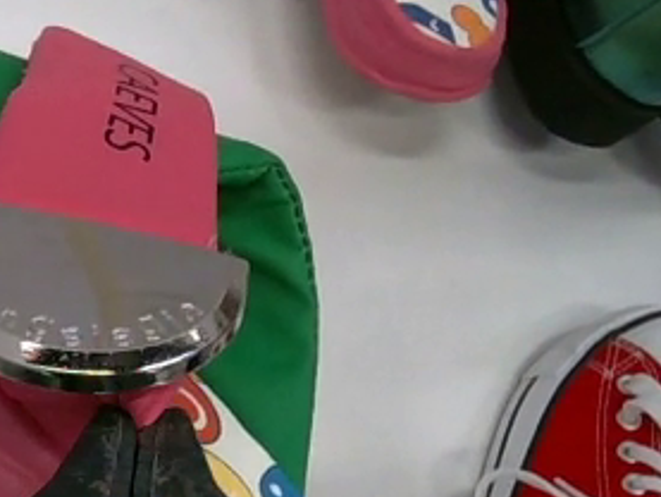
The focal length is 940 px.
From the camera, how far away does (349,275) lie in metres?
0.409

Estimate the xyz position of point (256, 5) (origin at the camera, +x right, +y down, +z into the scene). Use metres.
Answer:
(-0.035, -0.110, 0.436)

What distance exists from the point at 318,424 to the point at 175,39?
0.174 metres

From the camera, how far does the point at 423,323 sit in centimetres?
42.2

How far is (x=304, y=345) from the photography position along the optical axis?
229 mm

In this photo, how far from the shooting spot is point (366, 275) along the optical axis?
1.357ft

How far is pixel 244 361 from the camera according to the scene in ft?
0.724

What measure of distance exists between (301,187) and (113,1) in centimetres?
11.2

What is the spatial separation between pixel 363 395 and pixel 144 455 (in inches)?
11.01

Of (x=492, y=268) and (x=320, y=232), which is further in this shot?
(x=492, y=268)

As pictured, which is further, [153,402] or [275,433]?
[275,433]

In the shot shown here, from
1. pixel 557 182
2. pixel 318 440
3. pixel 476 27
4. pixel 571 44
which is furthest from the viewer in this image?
pixel 557 182

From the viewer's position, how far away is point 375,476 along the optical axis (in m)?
0.378

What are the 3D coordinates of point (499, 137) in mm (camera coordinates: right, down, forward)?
(83, -55, 495)

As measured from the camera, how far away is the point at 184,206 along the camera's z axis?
0.173 metres

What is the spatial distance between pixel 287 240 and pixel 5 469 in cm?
9.9

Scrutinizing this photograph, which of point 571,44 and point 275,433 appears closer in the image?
point 275,433

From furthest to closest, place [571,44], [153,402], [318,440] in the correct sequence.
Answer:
1. [571,44]
2. [318,440]
3. [153,402]

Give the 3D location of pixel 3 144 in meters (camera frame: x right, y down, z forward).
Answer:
(-0.059, -0.019, 0.163)

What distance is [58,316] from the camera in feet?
0.424

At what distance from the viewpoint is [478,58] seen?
39.9 cm

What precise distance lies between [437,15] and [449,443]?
0.577 feet

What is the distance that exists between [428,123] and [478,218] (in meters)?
0.052
